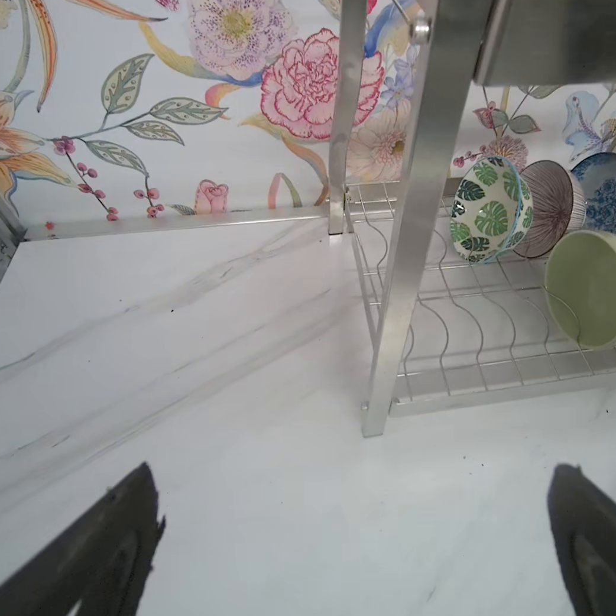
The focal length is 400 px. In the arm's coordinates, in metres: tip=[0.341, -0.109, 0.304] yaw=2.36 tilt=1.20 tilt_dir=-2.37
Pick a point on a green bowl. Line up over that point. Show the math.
Green bowl: pixel (598, 271)
Spot straight below the gripper: (332, 605)
Offset right in the picture ~ 0.253 m
Offset up in the picture ~ 0.232 m
Picture right, in the arm's axes = (cos(yaw), sin(yaw)) = (cos(2.36), sin(2.36)) = (-0.710, 0.704)
Picture up, in the arm's axes = (-sin(yaw), cos(yaw)) = (-0.704, -0.710)
Move = offset right * picture right + offset up * picture up = 0.253 * (-0.710, 0.704) + 0.232 * (-0.704, -0.710) = (-0.343, 0.013) m
New position = tip + move = (0.341, -0.109) + (-0.343, 0.013) = (-0.002, -0.096) m
Distance to move = sqrt((-0.343)**2 + 0.013**2) = 0.343 m
Lined up before the move (within 0.02 m)? 0.343 >= 0.02, so no
